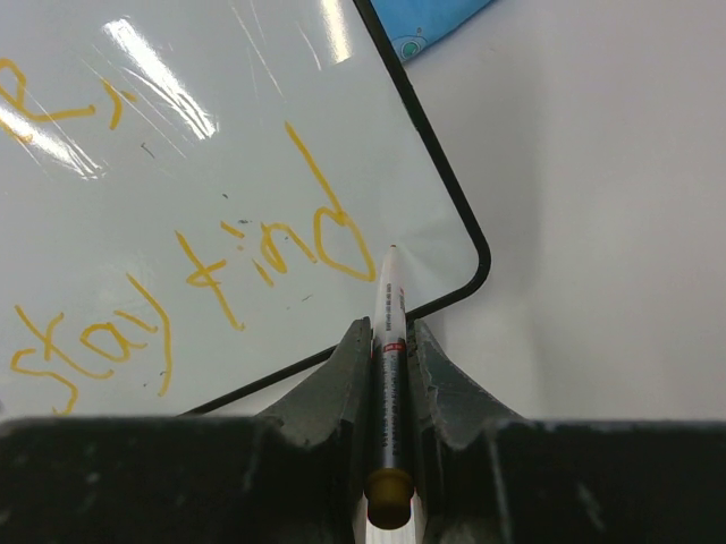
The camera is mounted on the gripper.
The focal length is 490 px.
In this photo, of the whiteboard at x=201, y=170 and the marker at x=390, y=297, the one closer to the camera is the marker.
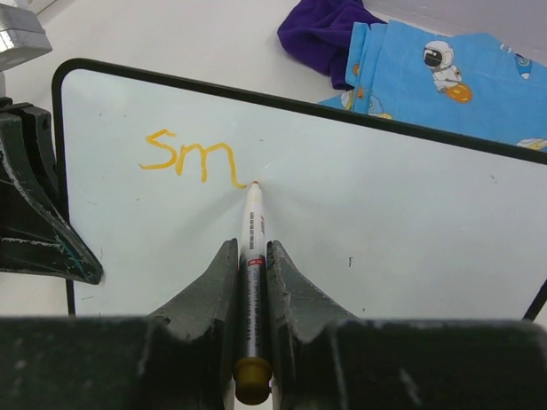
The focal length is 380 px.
In this photo, of the white marker at x=251, y=223 and the board at x=380, y=221, the one closer to the camera is the white marker.
